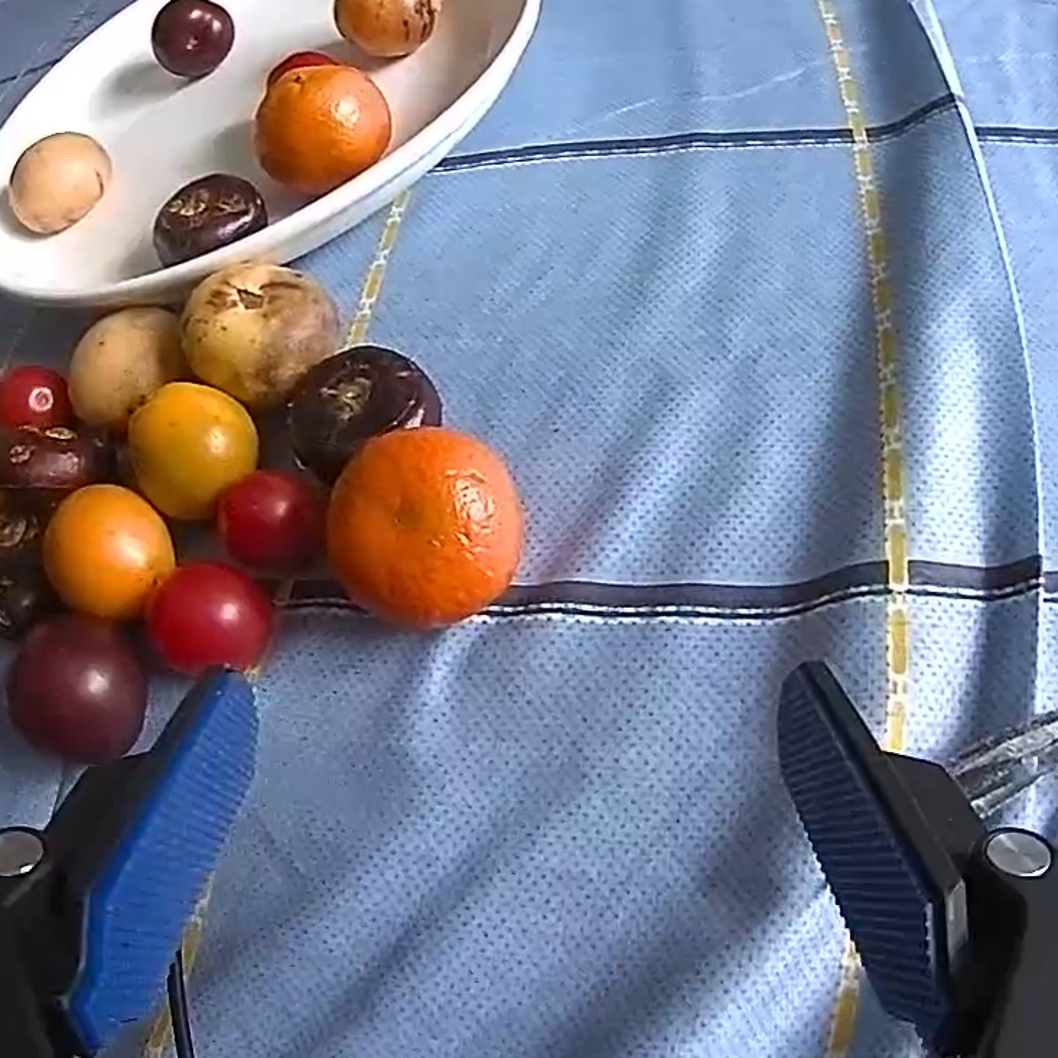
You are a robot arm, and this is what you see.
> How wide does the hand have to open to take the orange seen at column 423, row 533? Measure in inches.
roughly 1.7 inches
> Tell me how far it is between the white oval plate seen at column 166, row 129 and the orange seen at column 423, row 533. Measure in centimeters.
Close to 27.0 centimeters.
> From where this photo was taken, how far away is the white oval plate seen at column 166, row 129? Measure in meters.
About 0.357 meters.
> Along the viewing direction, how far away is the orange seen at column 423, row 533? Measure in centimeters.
Somewhere near 18.8 centimeters.
